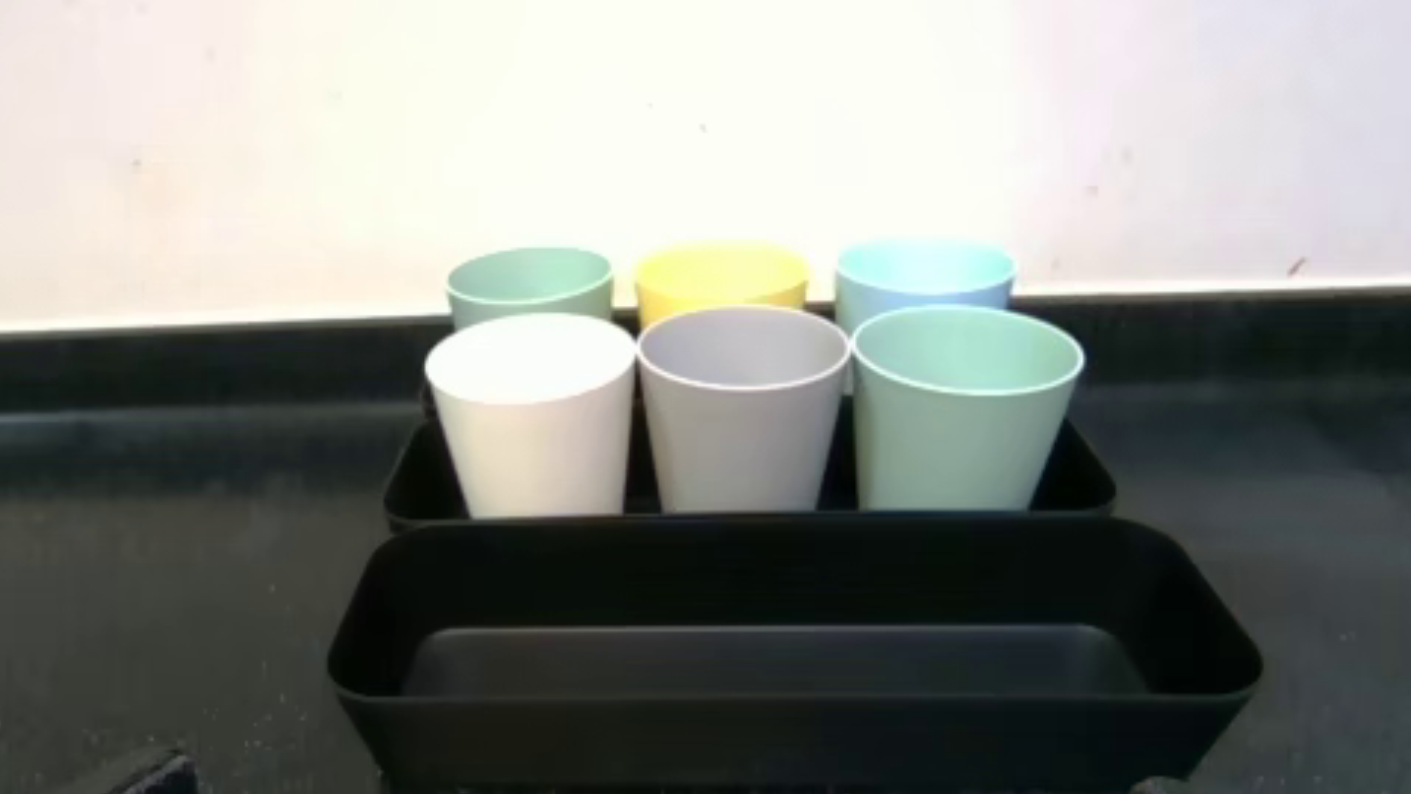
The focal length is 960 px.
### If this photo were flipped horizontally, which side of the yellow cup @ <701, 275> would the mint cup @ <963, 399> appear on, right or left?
Left

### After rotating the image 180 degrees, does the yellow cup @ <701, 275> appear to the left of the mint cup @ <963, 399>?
No

